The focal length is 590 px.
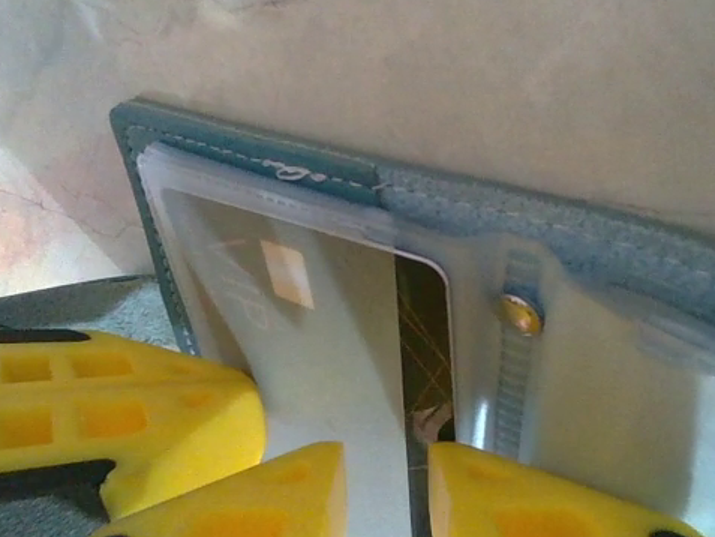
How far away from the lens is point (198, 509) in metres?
0.07

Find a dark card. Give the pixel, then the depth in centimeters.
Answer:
(423, 338), 8.1 centimeters

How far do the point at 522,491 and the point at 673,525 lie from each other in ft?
0.06

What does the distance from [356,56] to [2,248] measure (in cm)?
17.1

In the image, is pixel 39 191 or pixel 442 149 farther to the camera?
pixel 39 191

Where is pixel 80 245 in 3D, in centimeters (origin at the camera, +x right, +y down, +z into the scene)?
(-7.2, -0.6, 15.4)

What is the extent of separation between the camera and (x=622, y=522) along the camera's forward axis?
0.211 feet

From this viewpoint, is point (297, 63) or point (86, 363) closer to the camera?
point (297, 63)

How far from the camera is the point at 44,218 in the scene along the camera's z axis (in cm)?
15.9

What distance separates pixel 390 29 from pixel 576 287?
36 millimetres

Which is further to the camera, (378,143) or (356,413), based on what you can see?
(356,413)

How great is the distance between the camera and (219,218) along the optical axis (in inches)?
3.79

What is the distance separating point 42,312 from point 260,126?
0.08 m

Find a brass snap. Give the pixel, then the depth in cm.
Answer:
[517,315], 7.0 cm

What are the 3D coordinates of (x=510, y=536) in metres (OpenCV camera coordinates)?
(0.018, 0.032, 0.070)

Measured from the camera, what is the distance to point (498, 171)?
0.223 ft

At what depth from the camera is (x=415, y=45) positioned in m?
0.07

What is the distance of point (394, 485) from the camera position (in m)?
0.10

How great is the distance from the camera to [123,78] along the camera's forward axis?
0.10 metres
